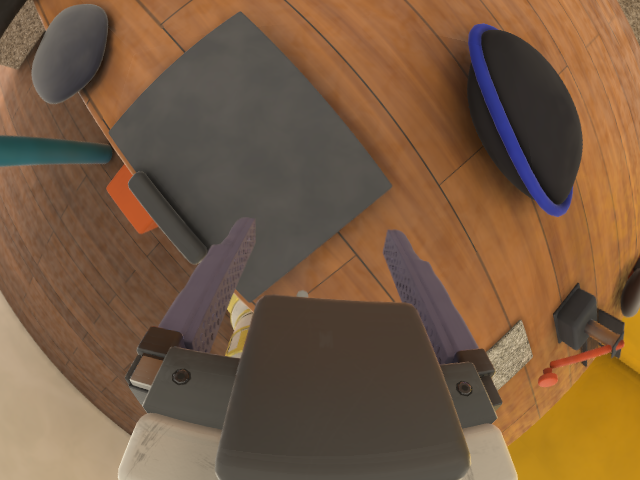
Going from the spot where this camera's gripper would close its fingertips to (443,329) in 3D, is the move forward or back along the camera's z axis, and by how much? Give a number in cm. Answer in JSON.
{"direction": "back", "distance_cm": 8.0}

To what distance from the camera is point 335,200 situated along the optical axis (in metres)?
0.279

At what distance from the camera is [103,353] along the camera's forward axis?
1.131 m

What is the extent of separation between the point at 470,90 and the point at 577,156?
17.2cm

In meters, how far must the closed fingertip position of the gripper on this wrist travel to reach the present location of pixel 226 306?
0.076

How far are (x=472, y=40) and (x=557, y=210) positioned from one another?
0.227 meters

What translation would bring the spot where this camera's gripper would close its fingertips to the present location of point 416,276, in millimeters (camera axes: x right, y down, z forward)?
(44, 19, -49)

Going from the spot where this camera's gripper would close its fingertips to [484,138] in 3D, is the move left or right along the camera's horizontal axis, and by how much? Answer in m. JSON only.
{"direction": "right", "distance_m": 0.183}

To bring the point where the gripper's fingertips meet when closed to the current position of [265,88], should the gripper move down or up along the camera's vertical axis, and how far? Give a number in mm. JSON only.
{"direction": "up", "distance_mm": 150}

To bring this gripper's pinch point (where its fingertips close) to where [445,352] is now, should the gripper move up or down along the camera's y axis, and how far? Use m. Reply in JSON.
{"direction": "down", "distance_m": 0.040}

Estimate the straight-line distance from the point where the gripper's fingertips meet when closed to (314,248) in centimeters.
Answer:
12.1

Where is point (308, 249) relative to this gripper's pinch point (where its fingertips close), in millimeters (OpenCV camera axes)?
(-13, 12, 120)

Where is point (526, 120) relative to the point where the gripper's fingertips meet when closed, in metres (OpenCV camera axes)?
(0.214, -0.122, 0.043)

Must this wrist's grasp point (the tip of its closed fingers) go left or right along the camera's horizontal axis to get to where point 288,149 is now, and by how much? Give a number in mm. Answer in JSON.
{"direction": "left", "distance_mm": 32}

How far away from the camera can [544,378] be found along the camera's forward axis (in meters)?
0.356

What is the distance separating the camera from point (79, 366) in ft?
3.732

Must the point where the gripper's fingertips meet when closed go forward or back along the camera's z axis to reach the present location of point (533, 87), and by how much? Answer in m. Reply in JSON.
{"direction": "forward", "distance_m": 0.026}

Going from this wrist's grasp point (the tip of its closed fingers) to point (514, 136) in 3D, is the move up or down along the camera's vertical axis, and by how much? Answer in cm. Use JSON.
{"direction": "up", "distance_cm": 10.2}

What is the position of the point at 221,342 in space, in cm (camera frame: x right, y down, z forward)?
(-45.9, 47.8, 116.9)

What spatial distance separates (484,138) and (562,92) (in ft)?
0.407
